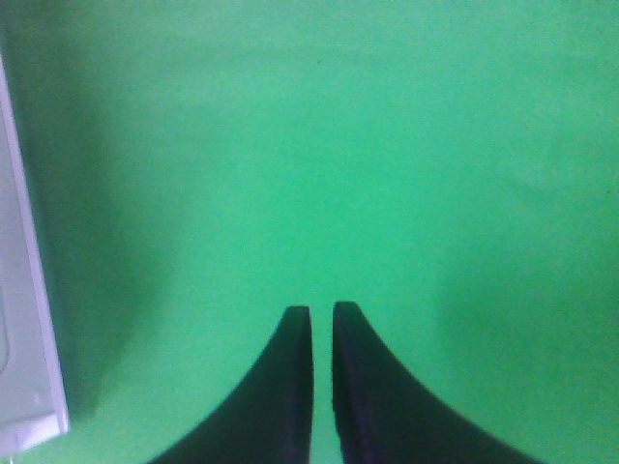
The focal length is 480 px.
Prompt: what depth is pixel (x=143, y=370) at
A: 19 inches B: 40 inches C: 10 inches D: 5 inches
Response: C

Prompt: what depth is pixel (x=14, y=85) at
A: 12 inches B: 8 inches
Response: A

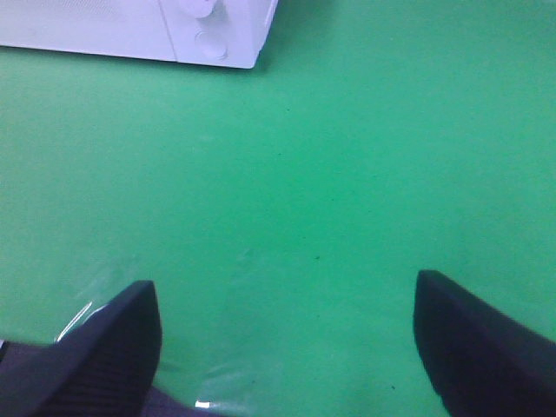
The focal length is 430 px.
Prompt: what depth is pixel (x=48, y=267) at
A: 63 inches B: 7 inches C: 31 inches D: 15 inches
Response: D

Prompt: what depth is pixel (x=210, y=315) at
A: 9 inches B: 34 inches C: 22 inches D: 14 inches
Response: D

